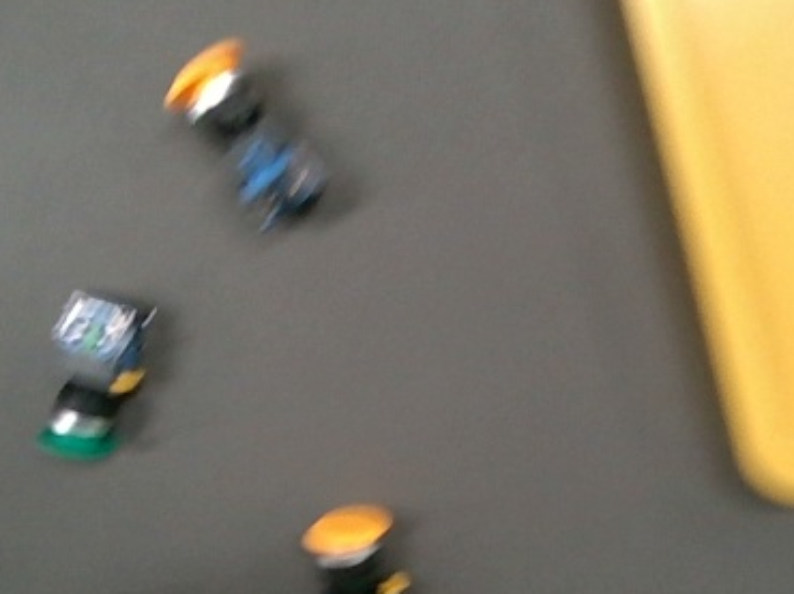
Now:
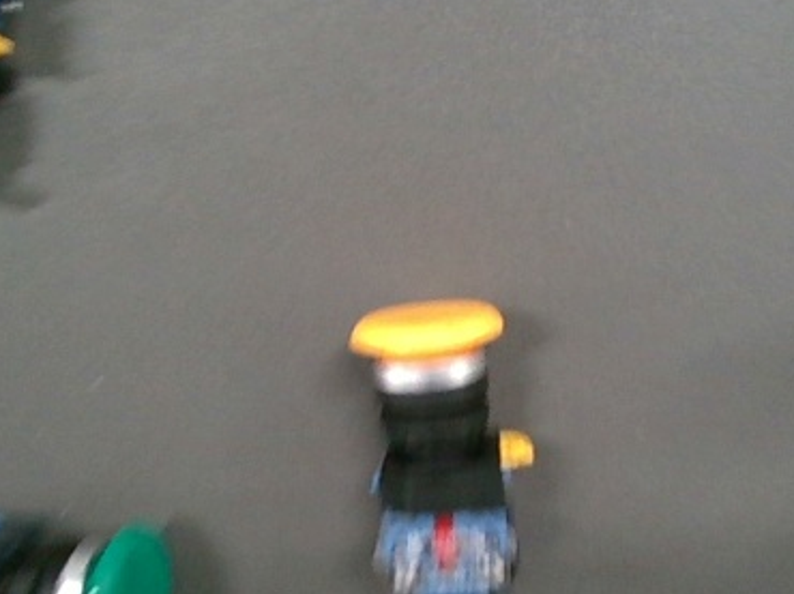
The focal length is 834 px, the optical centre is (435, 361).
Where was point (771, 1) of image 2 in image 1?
[528, 364]
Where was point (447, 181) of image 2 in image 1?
[363, 447]
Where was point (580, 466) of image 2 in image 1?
[433, 592]
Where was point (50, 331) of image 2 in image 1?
[154, 514]
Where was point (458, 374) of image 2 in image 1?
[361, 554]
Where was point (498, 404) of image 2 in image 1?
[390, 559]
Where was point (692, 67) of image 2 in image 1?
[488, 395]
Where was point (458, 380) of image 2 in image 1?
[361, 557]
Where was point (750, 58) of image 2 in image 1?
[518, 392]
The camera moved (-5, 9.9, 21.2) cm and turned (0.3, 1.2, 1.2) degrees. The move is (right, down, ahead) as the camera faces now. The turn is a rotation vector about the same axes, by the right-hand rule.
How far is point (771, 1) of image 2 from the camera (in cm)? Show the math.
In image 1: (528, 364)
Lens distortion: small
Without the rotation = (528, 364) rotated by (-0.3, -1.2, -1.2) degrees = (510, 367)
Parallax in y = 367 - 1 = 366 px
Pixels from centre = 367 - 361 = 6 px
Depth = (focal length · move down - pixels from centre · move ahead) / parallax = (834 · 9.9 - 6 · 21.2) / 366 = (8256.6 - 127.2) / 366 = 8129.4 / 366 = 22.2 cm
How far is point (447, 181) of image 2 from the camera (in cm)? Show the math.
In image 1: (363, 447)
Lens distortion: small
Without the rotation = (363, 447) rotated by (-0.3, -1.2, -1.2) degrees = (347, 453)
Parallax in y = 453 - 181 = 272 px
Pixels from centre = 453 - 361 = 92 px
Depth = (focal length · move down - pixels from centre · move ahead) / parallax = (834 · 9.9 - 92 · 21.2) / 272 = (8256.6 - 1950.4) / 272 = 6306.2 / 272 = 23.2 cm
